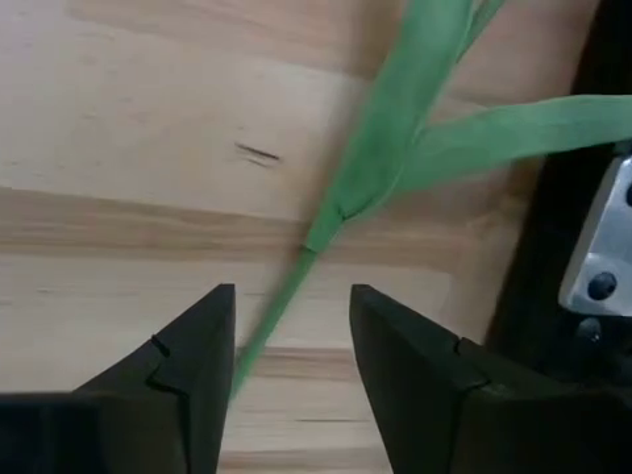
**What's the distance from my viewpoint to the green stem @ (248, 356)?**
15.3 cm

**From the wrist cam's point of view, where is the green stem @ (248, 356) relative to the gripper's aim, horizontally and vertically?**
Left: 1.6 cm, down: 3.9 cm

